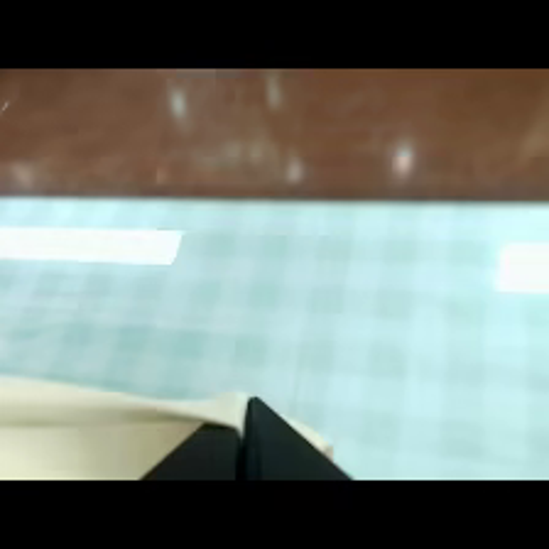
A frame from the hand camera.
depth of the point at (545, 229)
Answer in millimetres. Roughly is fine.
625 mm
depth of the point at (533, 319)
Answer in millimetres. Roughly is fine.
575 mm
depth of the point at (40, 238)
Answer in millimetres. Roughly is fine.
791 mm
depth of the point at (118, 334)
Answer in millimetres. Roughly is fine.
689 mm
